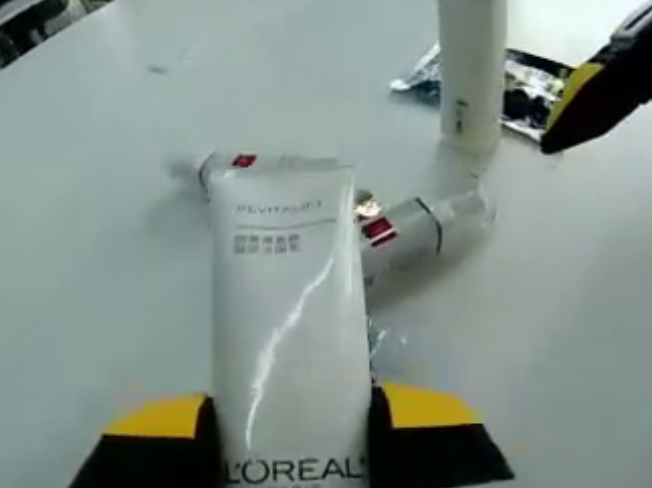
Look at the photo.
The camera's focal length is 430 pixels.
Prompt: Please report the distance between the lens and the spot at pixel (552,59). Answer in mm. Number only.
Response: 349

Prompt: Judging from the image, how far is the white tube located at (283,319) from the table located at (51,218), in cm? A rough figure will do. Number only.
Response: 31

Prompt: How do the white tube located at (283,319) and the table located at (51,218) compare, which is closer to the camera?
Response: white tube

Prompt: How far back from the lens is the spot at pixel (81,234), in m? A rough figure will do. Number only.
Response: 0.30

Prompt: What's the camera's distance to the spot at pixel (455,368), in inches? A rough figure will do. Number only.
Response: 8

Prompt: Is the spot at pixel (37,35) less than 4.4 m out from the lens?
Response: yes

